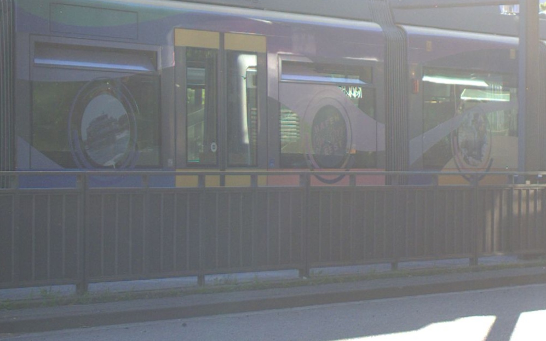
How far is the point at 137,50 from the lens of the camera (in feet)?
61.4

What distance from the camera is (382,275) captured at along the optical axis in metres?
17.5

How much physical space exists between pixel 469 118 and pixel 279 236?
772cm

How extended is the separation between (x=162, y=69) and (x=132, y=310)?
515 centimetres

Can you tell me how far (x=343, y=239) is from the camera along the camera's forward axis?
17008mm

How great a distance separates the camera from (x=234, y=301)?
50.1ft

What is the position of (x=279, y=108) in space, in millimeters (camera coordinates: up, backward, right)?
(675, -20559, 66)

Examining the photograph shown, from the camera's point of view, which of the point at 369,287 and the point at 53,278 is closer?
the point at 53,278

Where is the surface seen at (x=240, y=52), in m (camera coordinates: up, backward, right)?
(1.25, -19.95, -0.35)

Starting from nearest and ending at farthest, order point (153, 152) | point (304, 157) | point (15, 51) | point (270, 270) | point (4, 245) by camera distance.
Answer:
point (4, 245) → point (270, 270) → point (15, 51) → point (153, 152) → point (304, 157)

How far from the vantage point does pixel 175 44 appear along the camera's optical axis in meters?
19.2

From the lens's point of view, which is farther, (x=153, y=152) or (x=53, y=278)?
(x=153, y=152)

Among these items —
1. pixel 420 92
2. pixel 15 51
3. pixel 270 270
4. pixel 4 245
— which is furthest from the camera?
pixel 420 92

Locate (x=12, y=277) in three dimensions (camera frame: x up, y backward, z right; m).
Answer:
(-0.79, -13.81, -1.92)

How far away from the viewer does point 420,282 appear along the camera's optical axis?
17645 millimetres

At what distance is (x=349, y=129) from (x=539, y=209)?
9.07ft

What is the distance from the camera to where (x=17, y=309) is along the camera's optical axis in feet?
44.8

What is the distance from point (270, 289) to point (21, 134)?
3.04 m

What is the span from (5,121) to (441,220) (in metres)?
4.32

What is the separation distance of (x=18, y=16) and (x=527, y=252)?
19.3ft

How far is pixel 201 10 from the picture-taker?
19.5 meters

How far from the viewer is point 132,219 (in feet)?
48.6
